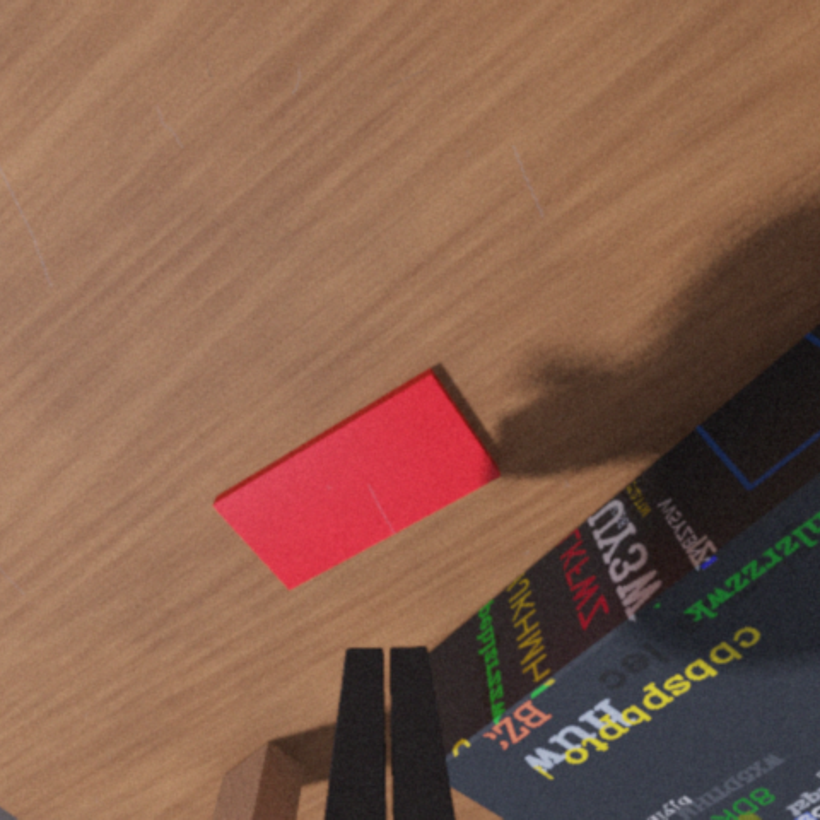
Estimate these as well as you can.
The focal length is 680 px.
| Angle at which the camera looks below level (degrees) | 65 |
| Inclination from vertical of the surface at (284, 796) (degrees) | 0 |
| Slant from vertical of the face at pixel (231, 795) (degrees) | 0 |
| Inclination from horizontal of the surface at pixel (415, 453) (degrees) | 0 |
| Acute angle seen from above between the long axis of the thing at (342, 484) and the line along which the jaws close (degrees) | 33 |
